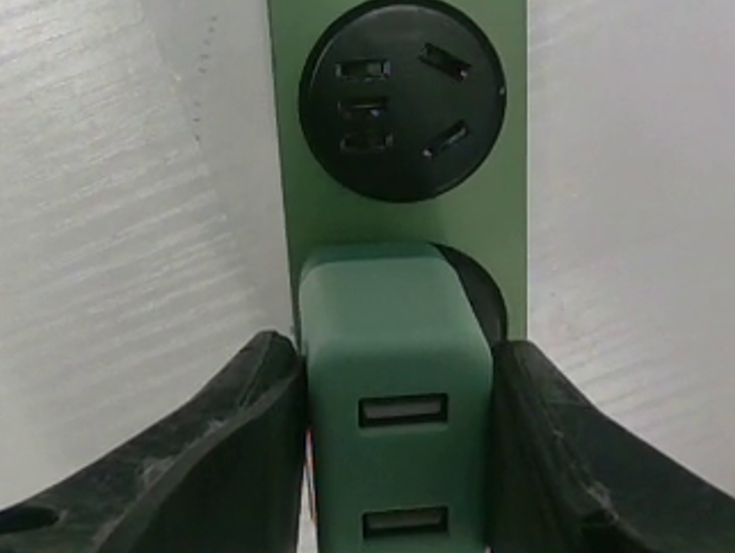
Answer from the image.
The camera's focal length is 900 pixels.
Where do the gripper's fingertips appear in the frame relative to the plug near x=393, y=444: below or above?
The gripper's fingertips appear above the plug near x=393, y=444 in the frame.

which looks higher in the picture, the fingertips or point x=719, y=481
The fingertips are higher in the picture.

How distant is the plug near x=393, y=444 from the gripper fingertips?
About 2.6 cm from the plug near x=393, y=444.

